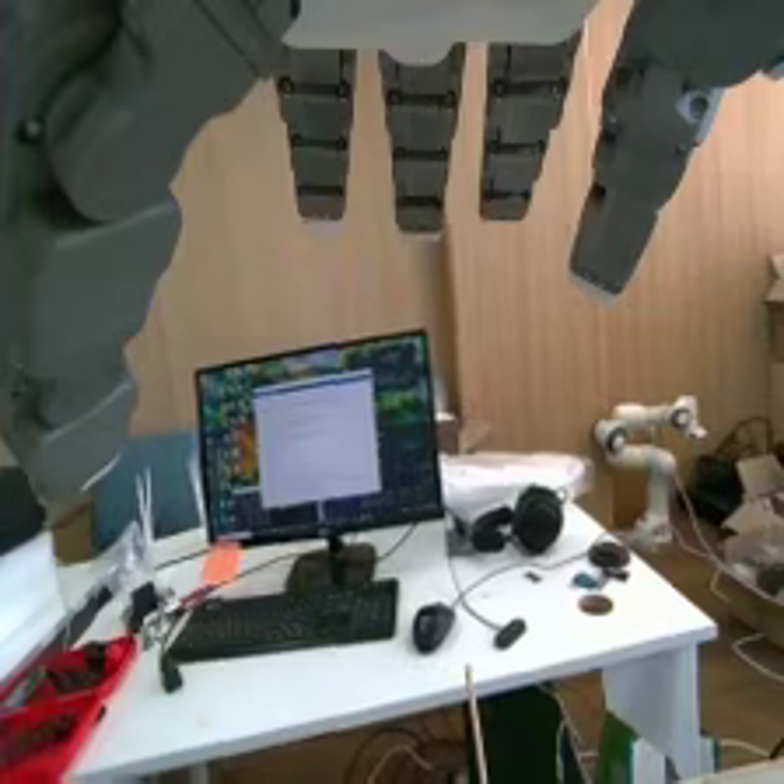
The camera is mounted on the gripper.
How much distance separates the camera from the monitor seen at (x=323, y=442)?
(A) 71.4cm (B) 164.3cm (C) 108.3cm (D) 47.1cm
C
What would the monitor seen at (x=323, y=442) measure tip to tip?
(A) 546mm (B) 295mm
A
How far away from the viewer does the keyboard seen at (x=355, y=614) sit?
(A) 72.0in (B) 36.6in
B
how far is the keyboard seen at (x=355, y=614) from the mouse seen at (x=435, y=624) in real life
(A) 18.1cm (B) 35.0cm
A
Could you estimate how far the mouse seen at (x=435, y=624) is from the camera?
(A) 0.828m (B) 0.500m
A
